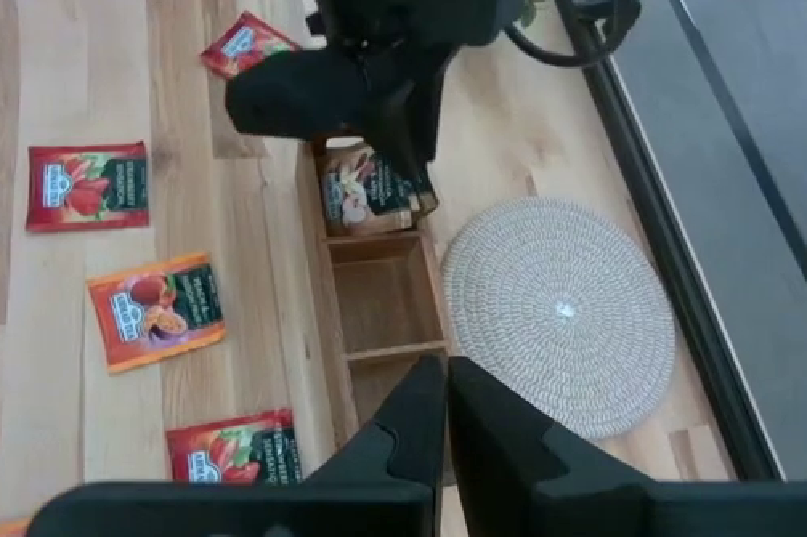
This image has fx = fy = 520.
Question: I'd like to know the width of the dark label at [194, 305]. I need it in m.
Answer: 0.028

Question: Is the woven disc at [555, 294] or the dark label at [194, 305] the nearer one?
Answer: dark label

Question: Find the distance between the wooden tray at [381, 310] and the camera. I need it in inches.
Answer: 14.5

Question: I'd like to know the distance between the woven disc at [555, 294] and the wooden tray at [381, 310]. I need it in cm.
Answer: 14.0

